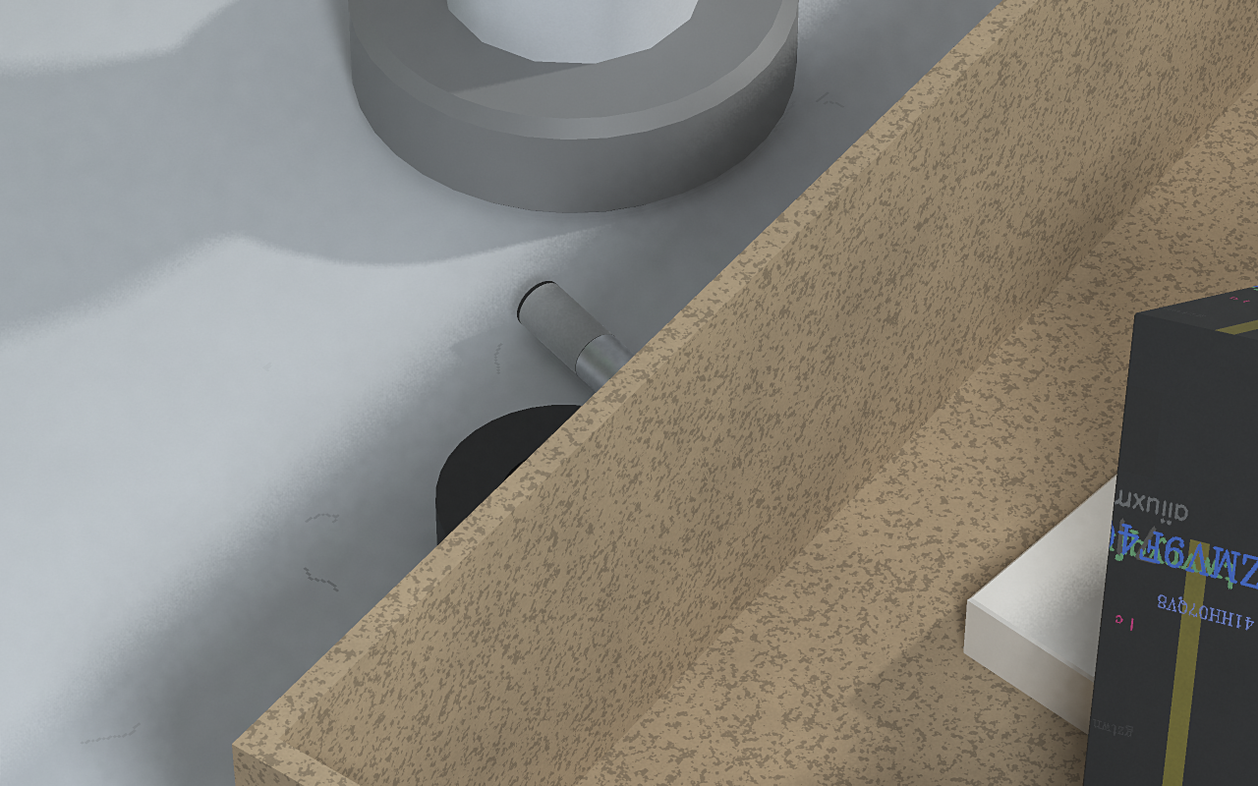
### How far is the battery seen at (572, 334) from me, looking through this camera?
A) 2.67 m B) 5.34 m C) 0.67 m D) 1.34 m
D

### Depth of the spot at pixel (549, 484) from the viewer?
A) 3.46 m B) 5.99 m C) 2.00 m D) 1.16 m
D

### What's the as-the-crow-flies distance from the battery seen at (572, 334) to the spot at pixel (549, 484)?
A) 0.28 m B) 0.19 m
B

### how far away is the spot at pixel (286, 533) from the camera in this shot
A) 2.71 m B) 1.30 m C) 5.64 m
B

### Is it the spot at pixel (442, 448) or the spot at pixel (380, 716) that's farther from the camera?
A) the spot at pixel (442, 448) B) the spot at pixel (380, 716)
A

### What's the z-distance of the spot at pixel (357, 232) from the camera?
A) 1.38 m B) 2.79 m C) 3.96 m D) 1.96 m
A

